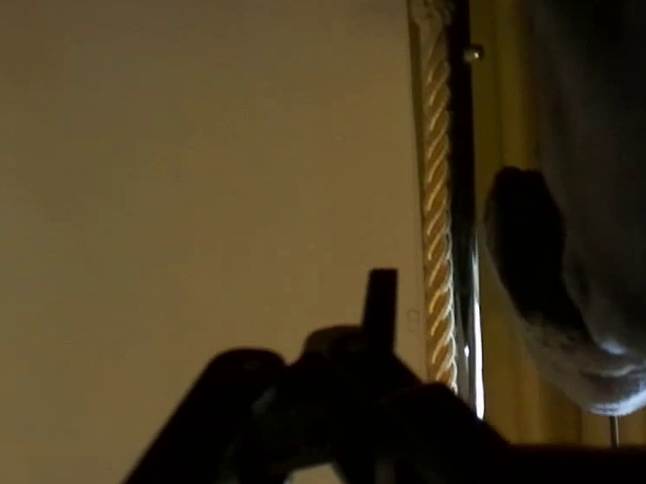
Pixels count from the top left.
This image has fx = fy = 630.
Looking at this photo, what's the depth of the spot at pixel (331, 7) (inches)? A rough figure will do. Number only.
48
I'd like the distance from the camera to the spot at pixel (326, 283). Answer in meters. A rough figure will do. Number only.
1.30
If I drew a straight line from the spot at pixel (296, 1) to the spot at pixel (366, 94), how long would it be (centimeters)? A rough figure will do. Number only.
22
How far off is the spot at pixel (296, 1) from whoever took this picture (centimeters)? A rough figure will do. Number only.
120
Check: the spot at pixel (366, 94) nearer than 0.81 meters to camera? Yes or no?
no
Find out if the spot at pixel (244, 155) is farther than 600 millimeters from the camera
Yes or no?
yes
